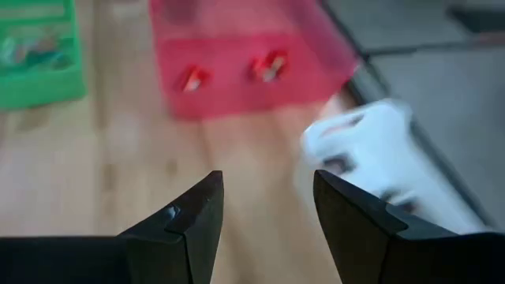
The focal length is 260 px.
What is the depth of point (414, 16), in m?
2.251
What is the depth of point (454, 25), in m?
2.265
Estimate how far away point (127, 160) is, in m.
0.289
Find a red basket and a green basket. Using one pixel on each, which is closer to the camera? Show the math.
Red basket: pixel (216, 34), depth ≈ 42.7 cm
Green basket: pixel (37, 84), depth ≈ 27.6 cm
Depths: 27.6 < 42.7
Answer: green basket
